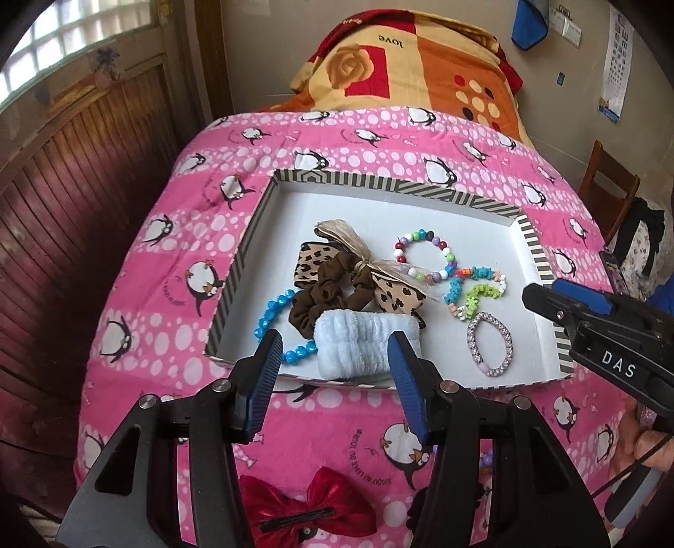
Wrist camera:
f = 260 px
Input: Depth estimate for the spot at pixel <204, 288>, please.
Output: Around 232 mm.
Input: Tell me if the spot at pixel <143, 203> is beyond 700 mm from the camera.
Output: Nope.
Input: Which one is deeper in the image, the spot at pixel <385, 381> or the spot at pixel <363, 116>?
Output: The spot at pixel <363, 116>.
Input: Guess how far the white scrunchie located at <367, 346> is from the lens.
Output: Around 172 mm.
